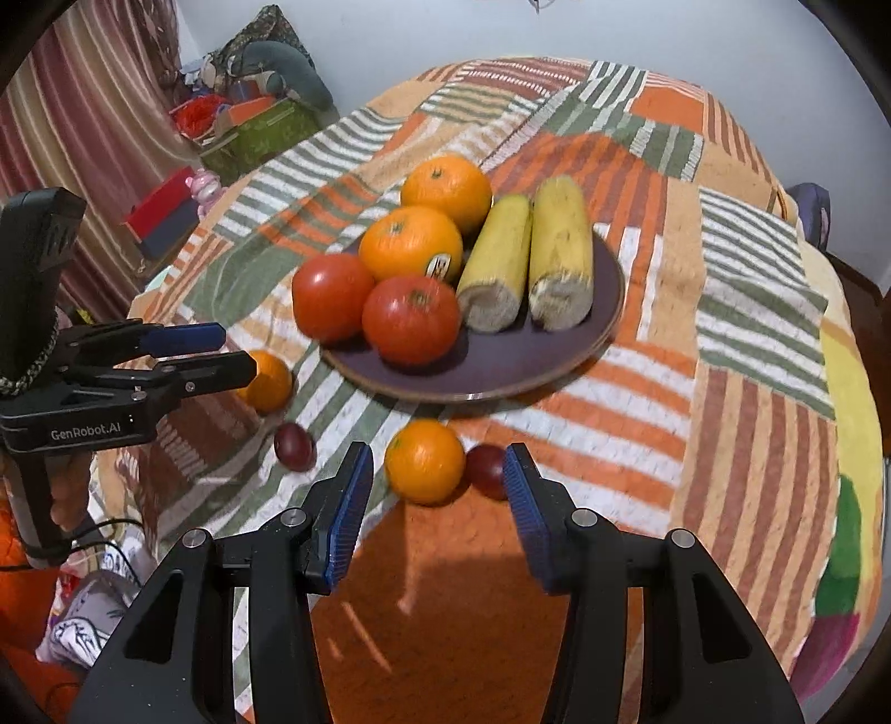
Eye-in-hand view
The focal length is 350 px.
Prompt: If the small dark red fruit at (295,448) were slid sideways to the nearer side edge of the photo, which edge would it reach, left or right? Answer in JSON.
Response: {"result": "left"}

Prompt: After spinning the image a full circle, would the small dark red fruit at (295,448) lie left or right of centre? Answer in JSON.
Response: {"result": "left"}

